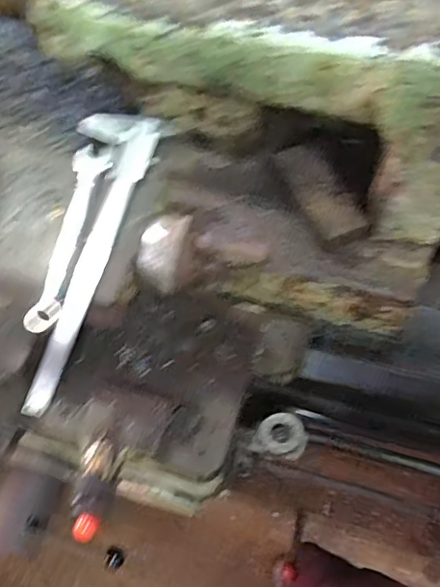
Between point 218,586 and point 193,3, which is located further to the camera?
point 218,586

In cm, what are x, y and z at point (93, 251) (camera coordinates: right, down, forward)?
(-10.7, -3.4, 48.6)

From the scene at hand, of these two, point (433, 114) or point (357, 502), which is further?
point (357, 502)

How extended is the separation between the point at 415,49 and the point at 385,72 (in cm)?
2.6

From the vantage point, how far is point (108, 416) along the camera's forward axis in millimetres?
522

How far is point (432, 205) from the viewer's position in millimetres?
543

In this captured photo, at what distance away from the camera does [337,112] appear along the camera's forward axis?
525mm

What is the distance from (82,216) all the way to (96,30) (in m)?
0.16

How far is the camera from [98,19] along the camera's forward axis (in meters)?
0.50

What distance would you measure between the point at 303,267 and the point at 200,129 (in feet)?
0.57

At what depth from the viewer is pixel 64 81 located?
651mm

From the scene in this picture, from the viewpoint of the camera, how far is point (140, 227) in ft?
1.68

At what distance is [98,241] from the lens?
1.603 ft

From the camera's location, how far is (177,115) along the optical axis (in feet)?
1.94

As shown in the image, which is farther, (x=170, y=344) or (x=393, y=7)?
(x=170, y=344)

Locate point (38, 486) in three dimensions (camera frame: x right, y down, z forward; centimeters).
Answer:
(-22.5, 24.0, 67.8)

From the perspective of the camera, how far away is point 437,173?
20.49 inches

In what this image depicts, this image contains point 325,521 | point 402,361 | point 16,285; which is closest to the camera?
point 16,285

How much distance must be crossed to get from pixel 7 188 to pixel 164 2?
0.657 ft

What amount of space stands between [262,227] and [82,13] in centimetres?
24.6

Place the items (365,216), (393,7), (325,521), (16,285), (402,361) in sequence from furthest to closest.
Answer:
(325,521), (402,361), (365,216), (16,285), (393,7)

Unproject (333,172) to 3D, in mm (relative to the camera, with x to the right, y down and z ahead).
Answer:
(109, -115, 588)

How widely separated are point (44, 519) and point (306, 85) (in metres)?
0.57
